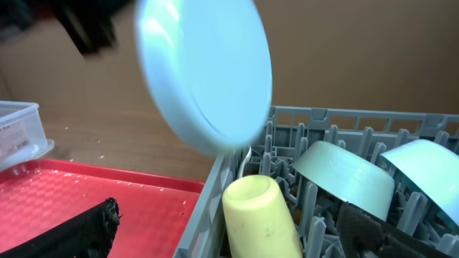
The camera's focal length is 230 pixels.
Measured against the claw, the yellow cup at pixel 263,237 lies right.
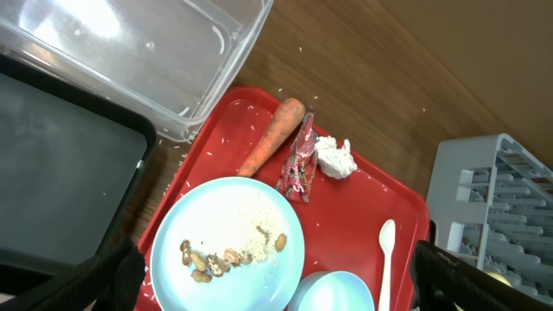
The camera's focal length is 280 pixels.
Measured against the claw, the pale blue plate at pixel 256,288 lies left.
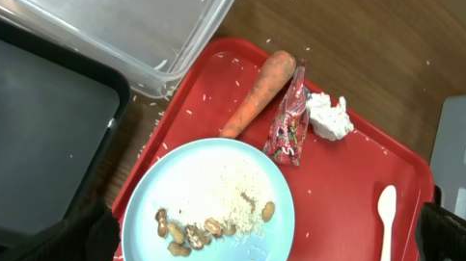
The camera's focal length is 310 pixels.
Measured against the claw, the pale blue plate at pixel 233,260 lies left.
